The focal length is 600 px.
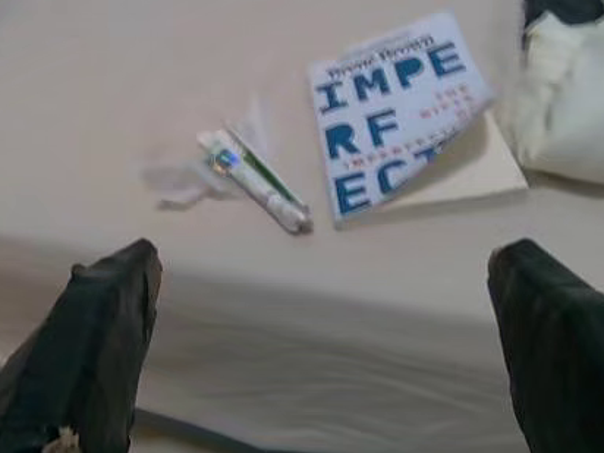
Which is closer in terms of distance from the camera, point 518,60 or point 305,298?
point 305,298

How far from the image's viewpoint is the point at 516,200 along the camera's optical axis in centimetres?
44.2

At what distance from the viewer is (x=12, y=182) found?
51.8cm

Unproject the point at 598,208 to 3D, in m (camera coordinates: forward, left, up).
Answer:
(0.434, -0.208, 0.013)

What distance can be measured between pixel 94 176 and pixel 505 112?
347mm

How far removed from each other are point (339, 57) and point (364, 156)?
0.136m

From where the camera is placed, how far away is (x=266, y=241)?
17.72 inches

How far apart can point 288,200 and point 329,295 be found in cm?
7.9

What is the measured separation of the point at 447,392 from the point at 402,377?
0.032 meters

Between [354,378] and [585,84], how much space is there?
0.261m

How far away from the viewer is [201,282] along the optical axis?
459 mm

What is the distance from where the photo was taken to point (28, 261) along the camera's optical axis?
1.626 feet

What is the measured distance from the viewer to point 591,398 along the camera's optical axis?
0.243 feet

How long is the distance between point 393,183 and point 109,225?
0.228 meters

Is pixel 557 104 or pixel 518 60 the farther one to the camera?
pixel 518 60

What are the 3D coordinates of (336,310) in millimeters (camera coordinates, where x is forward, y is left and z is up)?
(423, -23, -58)

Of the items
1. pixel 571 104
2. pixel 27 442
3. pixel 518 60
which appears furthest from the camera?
pixel 518 60

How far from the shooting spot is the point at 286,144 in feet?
1.651

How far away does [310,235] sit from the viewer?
1.461 feet

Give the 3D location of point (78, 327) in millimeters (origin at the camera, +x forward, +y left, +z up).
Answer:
(73, 28, -13)

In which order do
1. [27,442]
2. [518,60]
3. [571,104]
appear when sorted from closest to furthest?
[27,442] < [571,104] < [518,60]

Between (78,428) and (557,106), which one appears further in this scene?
(557,106)

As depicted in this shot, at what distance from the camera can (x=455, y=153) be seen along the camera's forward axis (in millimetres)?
456
